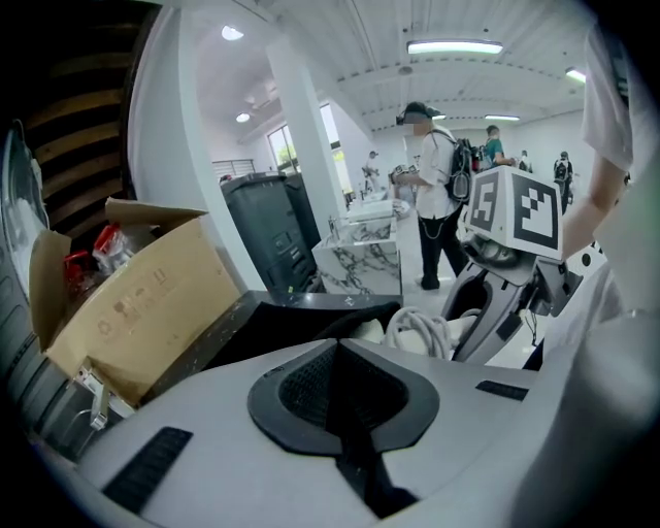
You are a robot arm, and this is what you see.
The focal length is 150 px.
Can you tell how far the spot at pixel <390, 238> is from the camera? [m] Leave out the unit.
0.726
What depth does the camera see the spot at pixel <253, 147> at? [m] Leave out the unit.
5.088
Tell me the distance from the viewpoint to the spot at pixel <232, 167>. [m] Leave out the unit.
4.825
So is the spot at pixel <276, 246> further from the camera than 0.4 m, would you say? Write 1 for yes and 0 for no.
1
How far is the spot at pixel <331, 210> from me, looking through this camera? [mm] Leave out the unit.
1267
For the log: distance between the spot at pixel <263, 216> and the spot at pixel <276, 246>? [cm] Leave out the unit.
22.6
